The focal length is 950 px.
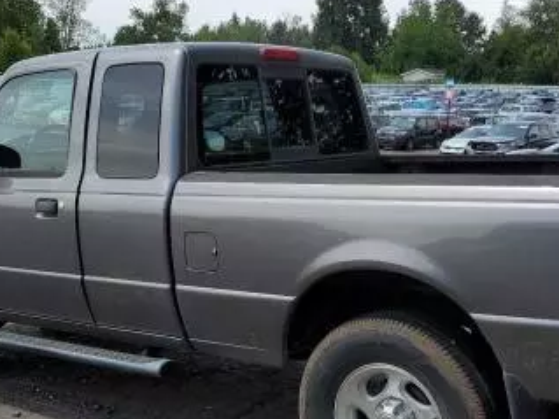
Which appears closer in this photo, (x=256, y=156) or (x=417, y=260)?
(x=417, y=260)

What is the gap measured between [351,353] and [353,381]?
152mm

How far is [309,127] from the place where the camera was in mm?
5521

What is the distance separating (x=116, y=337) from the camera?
16.4ft

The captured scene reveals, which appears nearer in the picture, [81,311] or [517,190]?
[517,190]

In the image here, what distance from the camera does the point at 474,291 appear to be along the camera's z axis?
3.62 m

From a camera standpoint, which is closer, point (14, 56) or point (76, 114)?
point (76, 114)

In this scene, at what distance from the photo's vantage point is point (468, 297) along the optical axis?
11.9 feet

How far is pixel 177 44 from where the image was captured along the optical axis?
4.81 meters

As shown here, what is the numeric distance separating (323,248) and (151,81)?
1372 mm

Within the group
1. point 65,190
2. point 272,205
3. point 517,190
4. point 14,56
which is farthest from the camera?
point 14,56

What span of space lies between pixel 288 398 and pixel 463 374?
2.22 m

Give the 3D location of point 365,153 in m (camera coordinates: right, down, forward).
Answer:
(0.54, -0.35, 5.94)

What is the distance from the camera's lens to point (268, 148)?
16.9 ft

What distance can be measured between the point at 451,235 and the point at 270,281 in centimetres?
93

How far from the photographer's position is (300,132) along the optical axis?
17.9ft

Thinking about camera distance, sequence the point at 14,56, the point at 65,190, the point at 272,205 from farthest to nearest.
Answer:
the point at 14,56 > the point at 65,190 > the point at 272,205

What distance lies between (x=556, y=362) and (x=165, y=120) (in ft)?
7.28

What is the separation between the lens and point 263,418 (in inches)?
214

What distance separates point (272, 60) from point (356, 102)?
891mm

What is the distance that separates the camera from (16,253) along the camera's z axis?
526 centimetres

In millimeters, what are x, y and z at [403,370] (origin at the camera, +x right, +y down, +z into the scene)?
(516, 668, 3882)

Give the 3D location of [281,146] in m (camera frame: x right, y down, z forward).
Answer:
(0.01, -0.34, 5.26)
